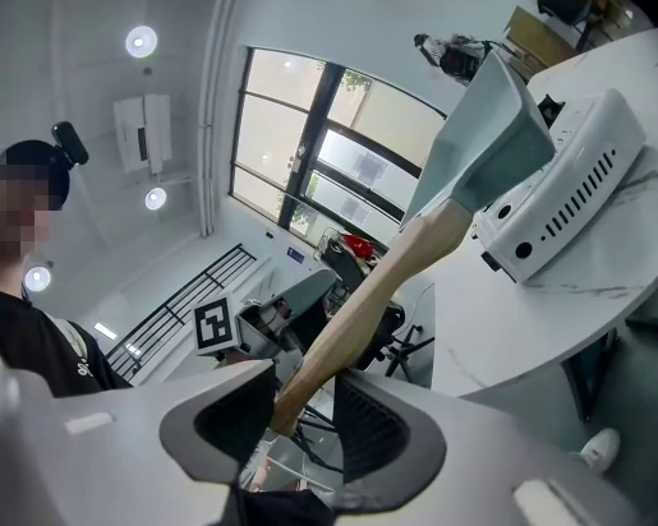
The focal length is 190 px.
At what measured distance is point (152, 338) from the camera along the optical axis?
2.782 m

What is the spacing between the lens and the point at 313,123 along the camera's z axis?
2.869 m

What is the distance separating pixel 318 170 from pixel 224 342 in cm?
365.7

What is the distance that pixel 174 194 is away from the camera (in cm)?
388.9

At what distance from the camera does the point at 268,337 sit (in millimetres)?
197

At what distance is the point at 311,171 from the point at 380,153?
1.286 meters

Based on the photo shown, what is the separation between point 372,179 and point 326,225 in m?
1.313

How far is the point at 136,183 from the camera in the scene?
2.811m

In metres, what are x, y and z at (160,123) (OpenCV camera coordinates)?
(-2.944, -2.617, 2.294)

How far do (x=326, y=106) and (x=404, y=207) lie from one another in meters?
2.083

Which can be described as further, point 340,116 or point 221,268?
point 221,268

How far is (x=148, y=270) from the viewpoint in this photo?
3511 millimetres

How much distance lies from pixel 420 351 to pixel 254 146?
4437 millimetres

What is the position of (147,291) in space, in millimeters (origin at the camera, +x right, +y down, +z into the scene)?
(-4069, 617, 3238)

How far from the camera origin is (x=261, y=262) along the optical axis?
15.457ft

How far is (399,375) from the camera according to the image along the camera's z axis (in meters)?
1.397

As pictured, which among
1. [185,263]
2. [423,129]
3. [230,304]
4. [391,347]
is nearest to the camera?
[230,304]

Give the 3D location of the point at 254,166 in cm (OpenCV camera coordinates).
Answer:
(-158.9, -215.8, 384.3)

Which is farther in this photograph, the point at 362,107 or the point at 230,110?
the point at 230,110

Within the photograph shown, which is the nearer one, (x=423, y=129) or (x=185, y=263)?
(x=423, y=129)

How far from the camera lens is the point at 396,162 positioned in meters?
2.825

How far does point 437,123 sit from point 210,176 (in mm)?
4529

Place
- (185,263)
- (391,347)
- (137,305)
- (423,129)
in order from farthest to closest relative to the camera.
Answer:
(185,263)
(137,305)
(423,129)
(391,347)
